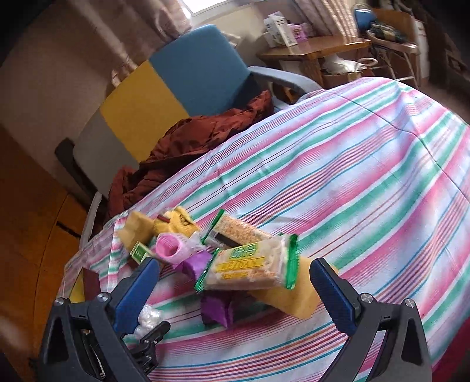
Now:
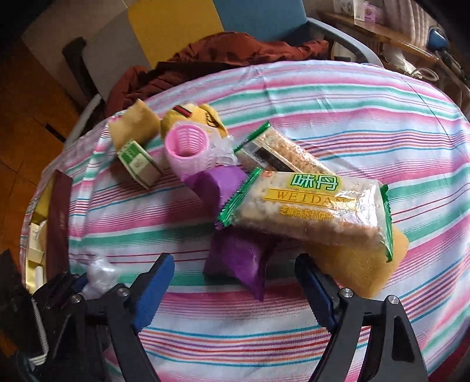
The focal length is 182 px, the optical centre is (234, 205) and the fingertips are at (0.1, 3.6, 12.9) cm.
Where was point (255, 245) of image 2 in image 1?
[220, 300]
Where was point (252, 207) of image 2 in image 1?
[211, 277]
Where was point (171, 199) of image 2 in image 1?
[174, 280]
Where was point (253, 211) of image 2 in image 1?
[211, 280]
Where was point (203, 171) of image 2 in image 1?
[184, 260]
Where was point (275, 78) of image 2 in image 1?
[226, 161]
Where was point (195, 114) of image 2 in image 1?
[172, 219]
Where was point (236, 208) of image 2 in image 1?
[204, 280]
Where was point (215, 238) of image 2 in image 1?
[201, 300]
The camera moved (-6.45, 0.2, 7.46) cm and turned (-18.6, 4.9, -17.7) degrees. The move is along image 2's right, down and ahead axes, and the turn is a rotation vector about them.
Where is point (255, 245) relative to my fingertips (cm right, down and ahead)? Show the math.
Same point in image 1: (220, 300)
Lens distortion: large, but it mostly cancels out here
With the camera's turn undone = (220, 300) rotated by (18.6, -4.9, 17.7) degrees = (189, 225)
Parallax in x = 189 - 255 = -66 px
Pixels from centre = 189 - 234 = -45 px
Depth = (focal length * move right - pixels from centre * move ahead) / parallax = (182 * (-6.45) - (-45) * 7.46) / (-66) = (-1173.9 - (-335.7)) / (-66) = -838.2 / (-66) = 12.7 cm
Right of the camera = (x - centre x) * depth / focal length = (255 - 234) * 12.7 / 182 = 1.5 cm
Down from the camera = (y - centre y) * depth / focal length = (245 - 205) * 12.7 / 182 = 2.8 cm
Offset = (right, down, depth) - fingertips = (1.5, 2.8, 12.7) - (0.1, 3.6, 12.9) = (1.4, -0.8, -0.2) cm
Would closing now pinch that exact spot? yes
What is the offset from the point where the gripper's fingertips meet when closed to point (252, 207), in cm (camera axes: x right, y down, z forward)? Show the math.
Same point in image 1: (211, 277)
Lens distortion: small
With the camera's turn undone = (211, 277) rotated by (18.6, -4.9, 17.7) degrees = (186, 204)
Parallax in x = 186 - 252 = -66 px
Pixels from centre = 186 - 234 = -48 px
Depth = (focal length * move right - pixels from centre * move ahead) / parallax = (182 * (-6.45) - (-48) * 7.46) / (-66) = (-1173.9 - (-358.08)) / (-66) = -815.82 / (-66) = 12.4 cm
Right of the camera = (x - centre x) * depth / focal length = (252 - 234) * 12.4 / 182 = 1.2 cm
Down from the camera = (y - centre y) * depth / focal length = (207 - 205) * 12.4 / 182 = 0.1 cm
Offset = (right, down, depth) - fingertips = (1.2, 0.1, 12.4) - (0.1, 3.6, 12.9) = (1.1, -3.5, -0.5) cm
Would closing now pinch that exact spot? no
